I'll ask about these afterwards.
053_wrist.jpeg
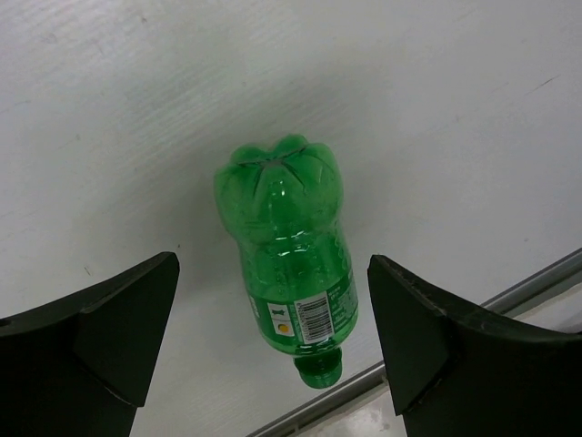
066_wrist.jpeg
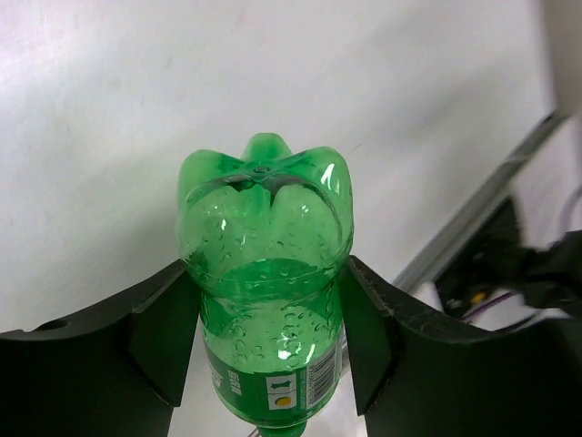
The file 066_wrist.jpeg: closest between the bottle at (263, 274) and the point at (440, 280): the bottle at (263, 274)
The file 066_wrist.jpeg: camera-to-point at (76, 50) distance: 214 mm
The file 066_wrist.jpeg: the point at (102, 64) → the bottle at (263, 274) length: 193 mm
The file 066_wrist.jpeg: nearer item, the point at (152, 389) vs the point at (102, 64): the point at (152, 389)
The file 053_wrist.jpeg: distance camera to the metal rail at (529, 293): 302 mm
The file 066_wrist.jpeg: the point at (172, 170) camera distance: 256 mm
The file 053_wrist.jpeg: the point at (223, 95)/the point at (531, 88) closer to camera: the point at (223, 95)
